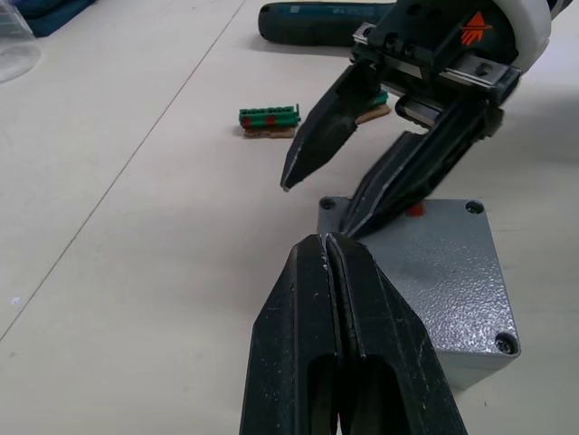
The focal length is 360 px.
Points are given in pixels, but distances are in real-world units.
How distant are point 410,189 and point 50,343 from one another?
0.708ft

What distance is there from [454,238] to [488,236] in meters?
0.015

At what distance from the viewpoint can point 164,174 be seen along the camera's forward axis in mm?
281

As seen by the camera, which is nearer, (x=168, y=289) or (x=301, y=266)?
(x=301, y=266)

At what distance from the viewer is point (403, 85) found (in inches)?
6.54

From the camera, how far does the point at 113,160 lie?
0.982ft

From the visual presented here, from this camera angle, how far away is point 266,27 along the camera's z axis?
1.166 feet

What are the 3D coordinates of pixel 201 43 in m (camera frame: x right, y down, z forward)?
(-0.100, -0.196, 0.406)

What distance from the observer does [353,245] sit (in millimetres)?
82

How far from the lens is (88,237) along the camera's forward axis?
25.2 cm

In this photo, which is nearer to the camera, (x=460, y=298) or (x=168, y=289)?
(x=460, y=298)

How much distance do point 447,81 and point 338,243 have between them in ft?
0.317

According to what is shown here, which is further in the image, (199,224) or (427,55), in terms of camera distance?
(199,224)

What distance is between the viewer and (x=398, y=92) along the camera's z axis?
172 mm

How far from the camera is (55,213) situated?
0.886 ft

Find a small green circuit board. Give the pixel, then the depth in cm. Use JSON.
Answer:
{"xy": [270, 118], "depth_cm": 27.7}

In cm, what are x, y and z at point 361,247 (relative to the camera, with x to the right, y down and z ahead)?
(1.6, 0.7, 8.2)

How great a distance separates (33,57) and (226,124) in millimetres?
308
